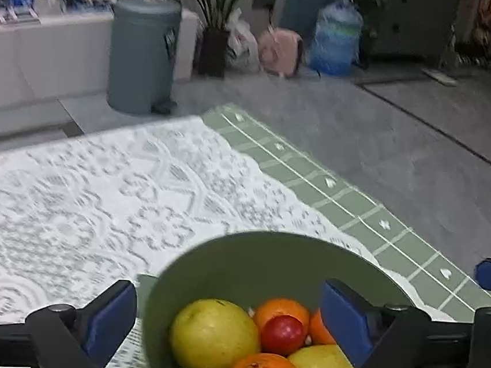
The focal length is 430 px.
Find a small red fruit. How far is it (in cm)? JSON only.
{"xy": [281, 334], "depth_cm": 28.8}
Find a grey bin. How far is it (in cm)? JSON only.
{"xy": [143, 40], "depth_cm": 141.6}
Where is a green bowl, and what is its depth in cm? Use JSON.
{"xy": [246, 269], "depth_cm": 33.7}
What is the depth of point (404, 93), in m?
2.412
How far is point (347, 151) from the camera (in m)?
1.624
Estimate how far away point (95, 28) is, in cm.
149.3
